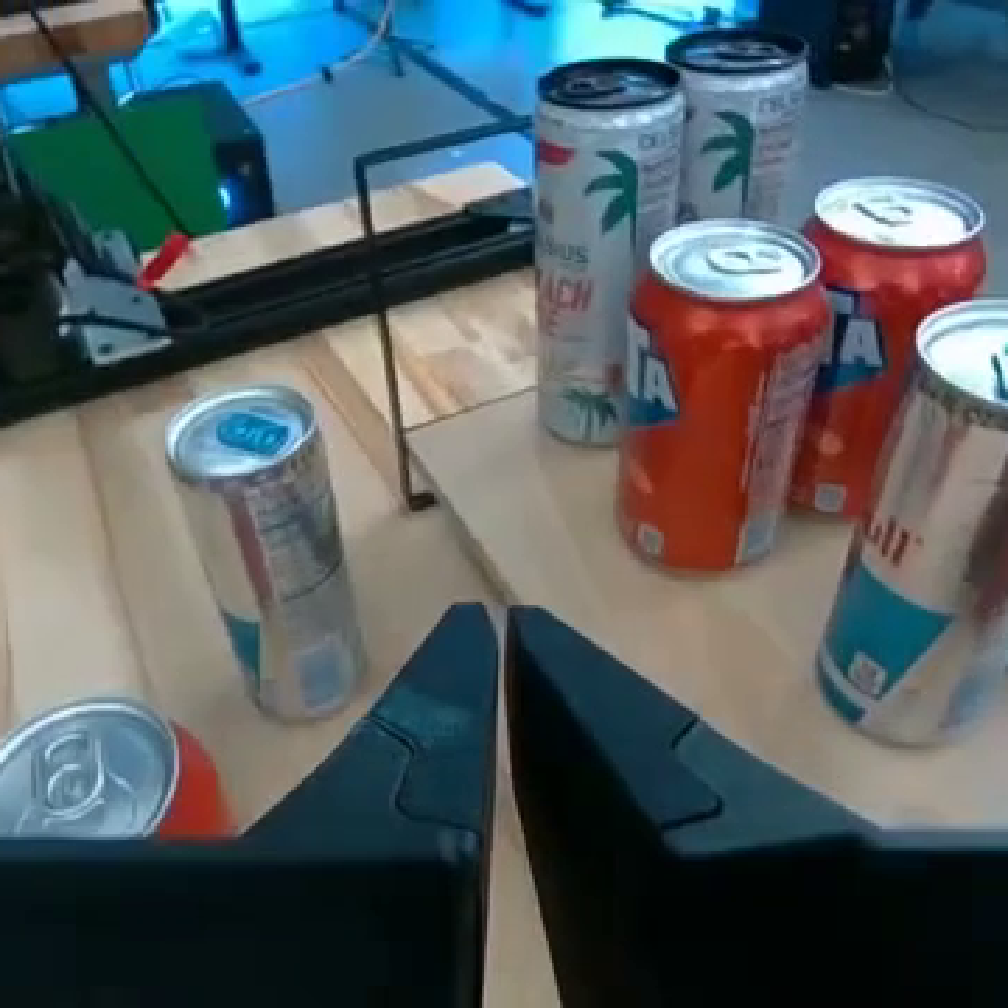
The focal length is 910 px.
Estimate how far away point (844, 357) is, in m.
0.319
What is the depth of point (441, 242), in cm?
66.4
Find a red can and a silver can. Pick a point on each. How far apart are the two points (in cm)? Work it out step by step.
Red can: at (729, 320), depth ~ 28.3 cm
Silver can: at (245, 438), depth ~ 30.5 cm
Gap in the image plane ~ 15.9 cm
Depth gap = 30.5 - 28.3 = 2.2 cm
Distance = sqrt(gap in the image plane**2 + depth gap**2) = sqrt(15.9**2 + 2.2**2) = 16.1 cm
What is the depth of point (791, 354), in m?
0.288
